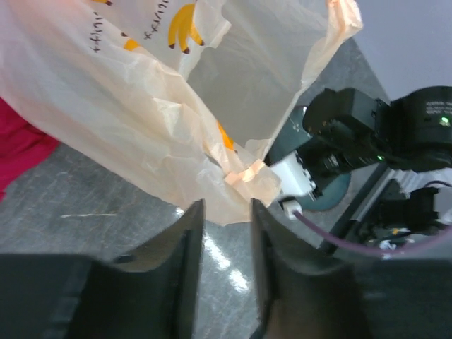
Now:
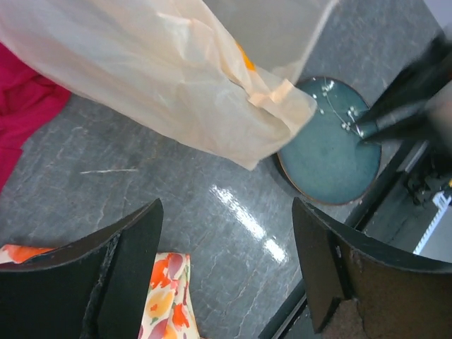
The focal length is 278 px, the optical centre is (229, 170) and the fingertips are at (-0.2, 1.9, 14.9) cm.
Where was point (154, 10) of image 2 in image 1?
[149, 94]
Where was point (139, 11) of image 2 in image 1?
[136, 92]
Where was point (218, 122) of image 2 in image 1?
[198, 194]
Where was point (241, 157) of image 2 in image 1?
[215, 220]
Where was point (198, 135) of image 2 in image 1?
[179, 198]
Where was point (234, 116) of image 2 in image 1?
[212, 191]
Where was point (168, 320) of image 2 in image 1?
out of view
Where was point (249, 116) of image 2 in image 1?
[224, 193]
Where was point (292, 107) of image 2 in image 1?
[262, 184]
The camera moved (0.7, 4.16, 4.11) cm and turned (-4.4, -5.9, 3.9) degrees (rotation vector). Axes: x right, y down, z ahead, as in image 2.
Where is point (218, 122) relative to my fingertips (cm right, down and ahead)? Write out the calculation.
Same point in image 1: (198, 194)
Lens distortion: small
Corrected for the turn = (198, 194) rotated by (4.4, 5.9, -3.9) degrees = (228, 174)
Parallax in y = 174 - 122 = 52 px
Pixels from centre = 174 - 170 = 4 px
Depth = (focal length * move down - pixels from centre * move ahead) / parallax = (278 * 4.16 - 4 * 4.11) / 52 = (1156.48 - 16.44) / 52 = 1140.04 / 52 = 21.9 cm
Right of the camera = (x - centre x) * depth / focal length = (218 - 229) * 21.9 / 278 = -0.9 cm
Down from the camera = (y - centre y) * depth / focal length = (122 - 170) * 21.9 / 278 = -3.8 cm
Offset = (right, down, depth) - fingertips = (-0.9, -3.8, 21.9) - (-0.2, 1.9, 14.9) = (-0.7, -5.7, 7.0) cm
Would the fingertips close on that exact spot? no
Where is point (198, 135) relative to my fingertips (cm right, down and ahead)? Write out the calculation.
Same point in image 1: (179, 198)
Lens distortion: small
Corrected for the turn = (179, 198) rotated by (4.4, 5.9, -3.9) degrees = (210, 179)
Parallax in y = 179 - 135 = 44 px
Pixels from centre = 179 - 170 = 9 px
Depth = (focal length * move down - pixels from centre * move ahead) / parallax = (278 * 4.16 - 9 * 4.11) / 44 = (1156.48 - 36.99) / 44 = 1119.49 / 44 = 25.4 cm
Right of the camera = (x - centre x) * depth / focal length = (198 - 229) * 25.4 / 278 = -2.8 cm
Down from the camera = (y - centre y) * depth / focal length = (135 - 170) * 25.4 / 278 = -3.2 cm
Offset = (right, down, depth) - fingertips = (-2.8, -3.2, 25.4) - (-0.2, 1.9, 14.9) = (-2.6, -5.1, 10.5) cm
Would the fingertips close on that exact spot? no
